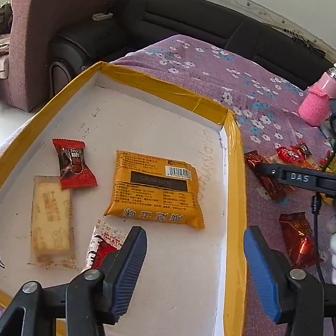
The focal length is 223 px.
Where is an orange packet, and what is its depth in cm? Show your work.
Position in the image: (155, 189)
Edges: (113, 182), (197, 195)
Span in the image = √((197 - 113)² + (195 - 182)²) = 85 px
Actual span ≈ 8.6 cm
Distance from the camera = focal length · actual span / span in the image = 223 · 8.6 / 85 = 22.6 cm
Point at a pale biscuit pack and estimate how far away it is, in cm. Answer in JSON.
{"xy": [50, 222], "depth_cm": 15.6}
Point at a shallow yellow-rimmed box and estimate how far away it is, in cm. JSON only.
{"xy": [235, 168], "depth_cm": 27.0}
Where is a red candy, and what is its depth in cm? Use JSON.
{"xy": [74, 164], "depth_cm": 19.4}
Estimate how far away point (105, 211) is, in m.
0.187
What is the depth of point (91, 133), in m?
0.246
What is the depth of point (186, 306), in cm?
16.8
